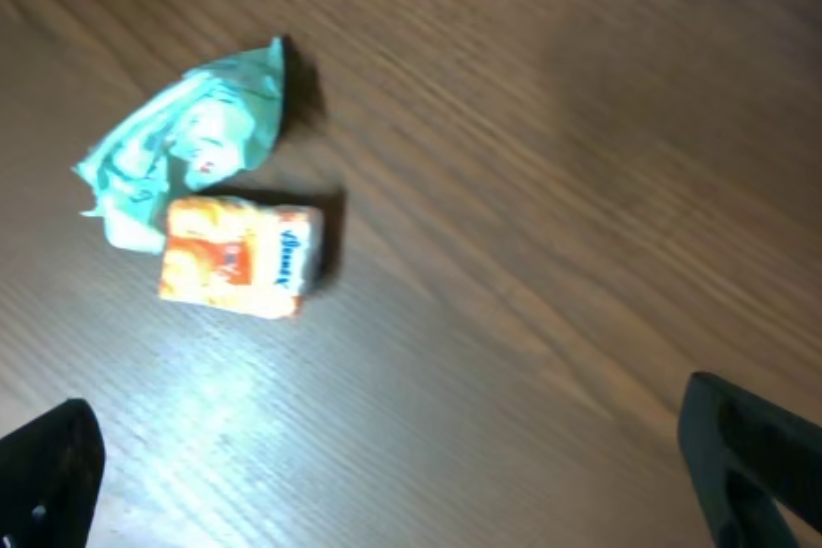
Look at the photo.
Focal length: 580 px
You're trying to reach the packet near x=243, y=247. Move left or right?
Left, that's it.
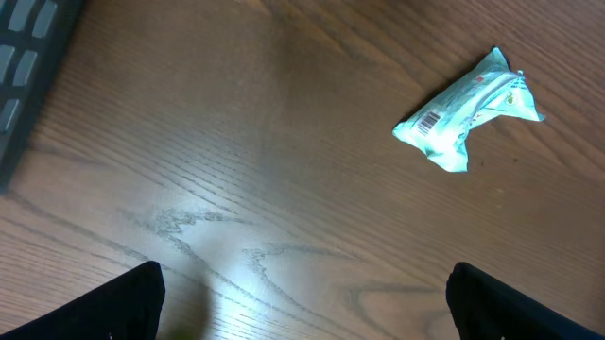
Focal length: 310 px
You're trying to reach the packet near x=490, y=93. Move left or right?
Right, that's it.
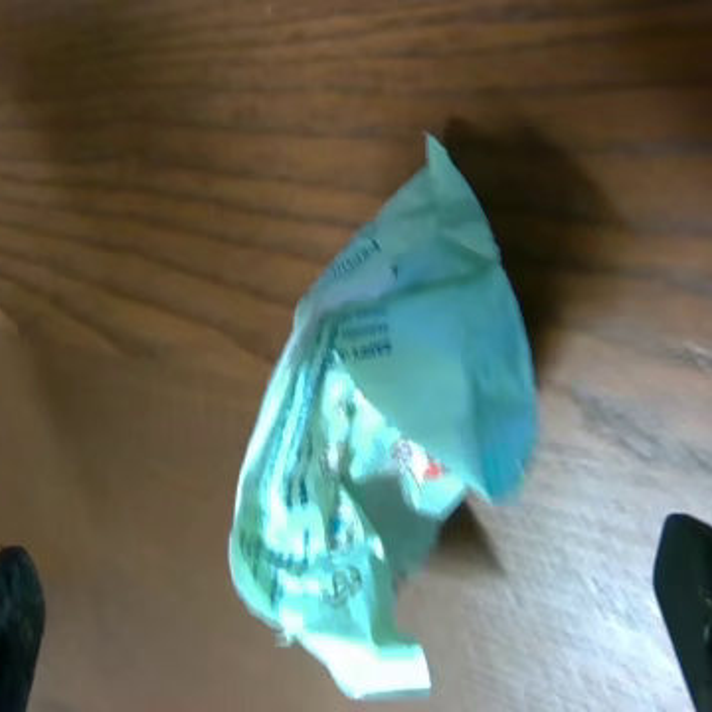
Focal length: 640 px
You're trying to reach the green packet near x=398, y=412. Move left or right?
Right, that's it.
